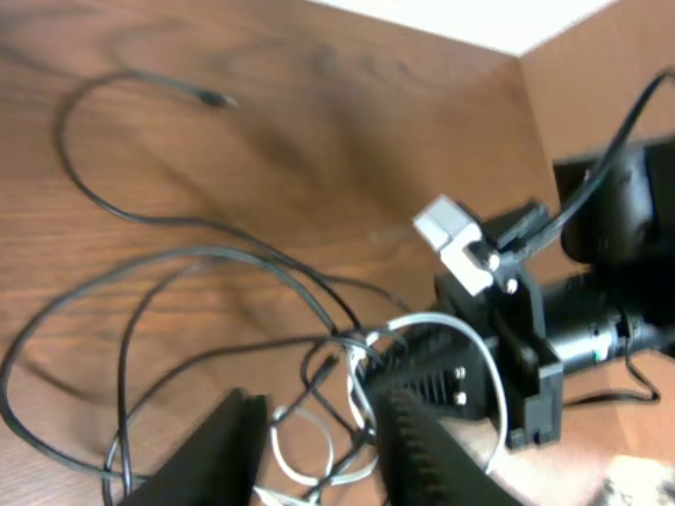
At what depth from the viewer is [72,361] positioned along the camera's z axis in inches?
12.74

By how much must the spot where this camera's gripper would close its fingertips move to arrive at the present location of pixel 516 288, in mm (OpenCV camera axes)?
(103, -14, 159)

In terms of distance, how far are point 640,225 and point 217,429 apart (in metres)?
0.262

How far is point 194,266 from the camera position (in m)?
0.399

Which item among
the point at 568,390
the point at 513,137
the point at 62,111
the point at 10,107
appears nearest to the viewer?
the point at 10,107

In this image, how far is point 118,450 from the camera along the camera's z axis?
0.331 metres

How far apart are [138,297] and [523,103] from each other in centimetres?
81.6

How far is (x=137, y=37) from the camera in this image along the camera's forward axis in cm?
40.6

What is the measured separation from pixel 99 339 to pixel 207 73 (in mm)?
271

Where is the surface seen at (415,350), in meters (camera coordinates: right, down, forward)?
(0.044, 0.056, 0.262)

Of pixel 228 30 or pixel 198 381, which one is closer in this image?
pixel 198 381

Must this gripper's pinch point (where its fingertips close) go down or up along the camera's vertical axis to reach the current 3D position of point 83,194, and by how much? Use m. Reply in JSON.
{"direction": "up", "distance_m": 0.080}

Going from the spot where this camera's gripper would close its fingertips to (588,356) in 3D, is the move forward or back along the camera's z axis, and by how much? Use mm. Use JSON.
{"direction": "forward", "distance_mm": 166}

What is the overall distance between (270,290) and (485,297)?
236mm

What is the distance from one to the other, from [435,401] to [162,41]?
393 mm

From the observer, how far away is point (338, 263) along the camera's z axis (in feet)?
1.666

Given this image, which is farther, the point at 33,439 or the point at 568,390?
the point at 568,390

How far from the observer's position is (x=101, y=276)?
349mm

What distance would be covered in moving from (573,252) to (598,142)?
0.675 metres

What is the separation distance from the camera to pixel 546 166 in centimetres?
90.6

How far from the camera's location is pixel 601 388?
2.842ft

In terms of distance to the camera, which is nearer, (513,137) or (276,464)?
(276,464)

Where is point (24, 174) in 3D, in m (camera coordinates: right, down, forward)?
(-0.232, -0.058, 0.327)

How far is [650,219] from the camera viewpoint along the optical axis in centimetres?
25.2

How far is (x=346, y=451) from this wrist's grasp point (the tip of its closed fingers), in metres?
0.405

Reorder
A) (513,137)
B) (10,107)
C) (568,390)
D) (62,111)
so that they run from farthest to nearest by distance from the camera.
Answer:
(513,137)
(568,390)
(62,111)
(10,107)

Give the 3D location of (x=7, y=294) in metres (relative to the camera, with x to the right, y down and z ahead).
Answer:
(-0.229, 0.029, 0.306)
